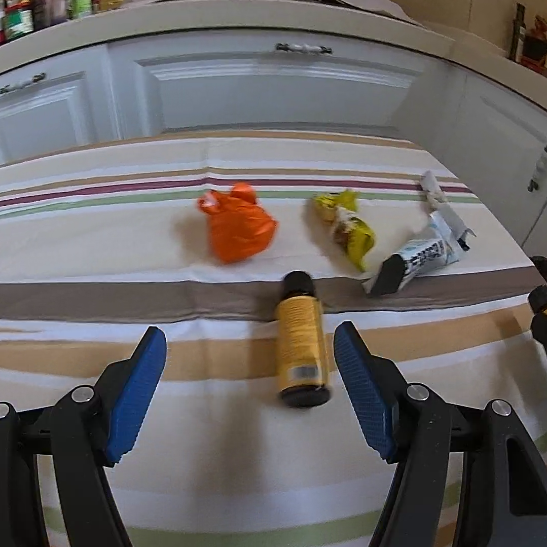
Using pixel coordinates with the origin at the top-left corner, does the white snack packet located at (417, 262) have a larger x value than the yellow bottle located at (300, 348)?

yes

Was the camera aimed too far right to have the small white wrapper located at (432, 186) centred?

no

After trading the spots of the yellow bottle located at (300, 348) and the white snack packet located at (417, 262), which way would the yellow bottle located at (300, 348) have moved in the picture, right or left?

right

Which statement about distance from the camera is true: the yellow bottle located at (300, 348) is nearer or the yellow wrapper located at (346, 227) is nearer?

the yellow bottle is nearer

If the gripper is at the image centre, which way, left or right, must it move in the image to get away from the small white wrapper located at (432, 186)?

left

